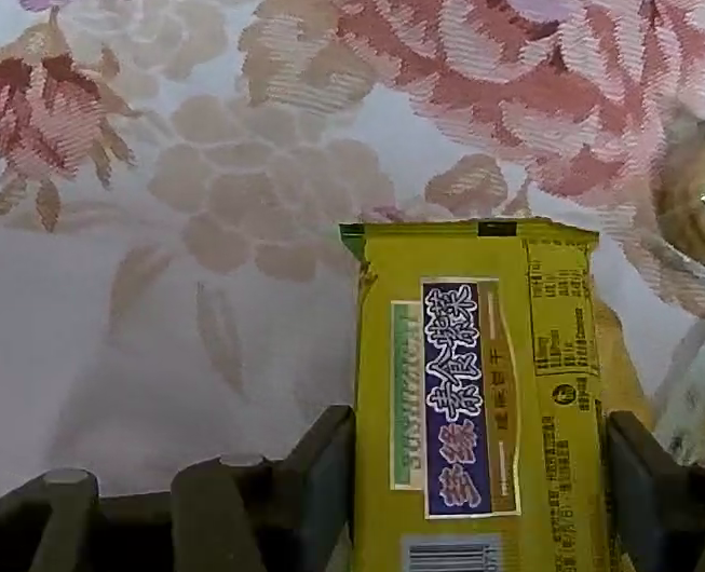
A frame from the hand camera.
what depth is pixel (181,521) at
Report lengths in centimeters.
8.7 centimeters.
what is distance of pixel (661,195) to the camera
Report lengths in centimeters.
24.4 centimeters.
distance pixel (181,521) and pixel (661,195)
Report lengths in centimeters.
20.4 centimeters.
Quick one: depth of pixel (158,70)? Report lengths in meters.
0.216 meters.
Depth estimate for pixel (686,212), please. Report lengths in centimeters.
23.0 centimeters.
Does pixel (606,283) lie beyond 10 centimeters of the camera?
Yes.
